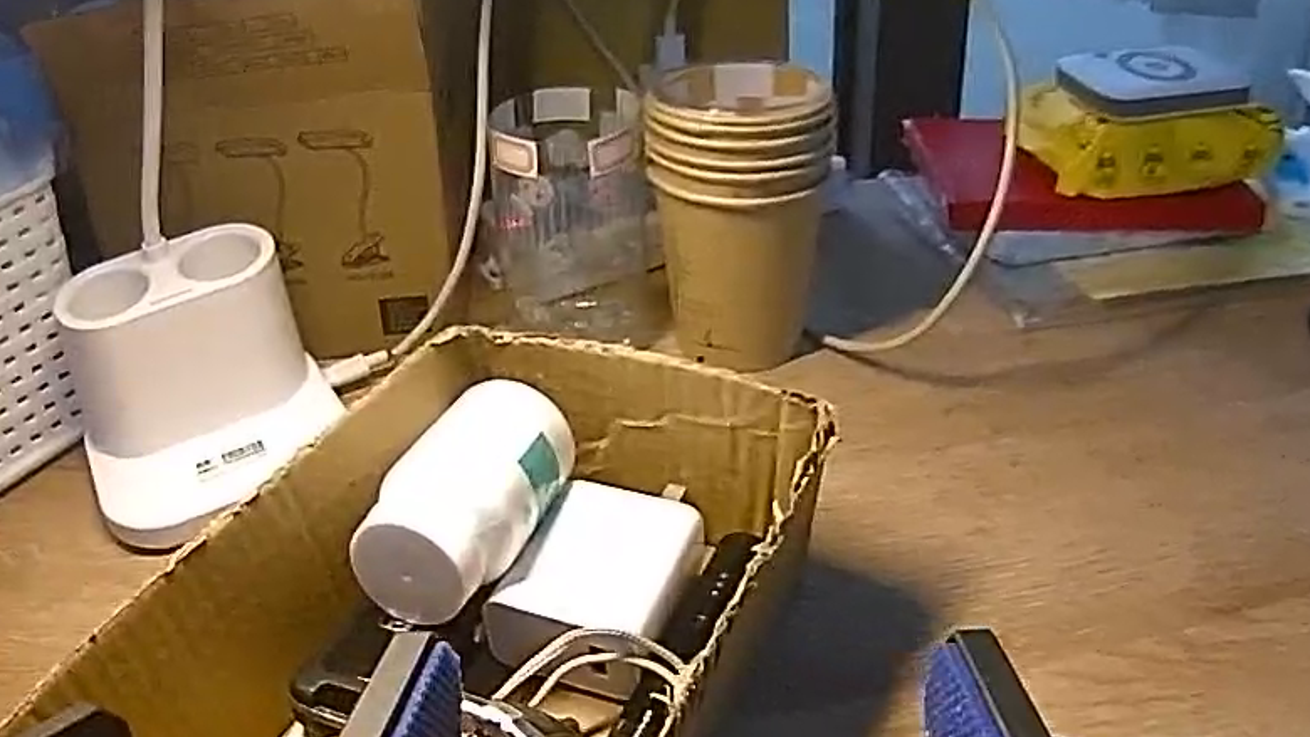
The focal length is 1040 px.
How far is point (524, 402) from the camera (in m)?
0.308
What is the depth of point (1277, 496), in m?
0.349
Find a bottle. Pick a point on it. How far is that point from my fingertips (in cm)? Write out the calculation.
Where the fingertips would meet: at (697, 664), depth ≈ 12.9 cm
Bottle: at (459, 502), depth ≈ 26.6 cm
Ahead = object depth − fingertip depth = 26.6 − 12.9 = 13.7 cm
Right of the fingertips ≈ -6.1 cm
Down from the fingertips ≈ -0.4 cm
Straight-line distance = √(ahead² + right² + down²) = √(13.7² + (-6.1)² + (-0.4)²) = 15.0 cm
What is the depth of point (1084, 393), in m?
0.410
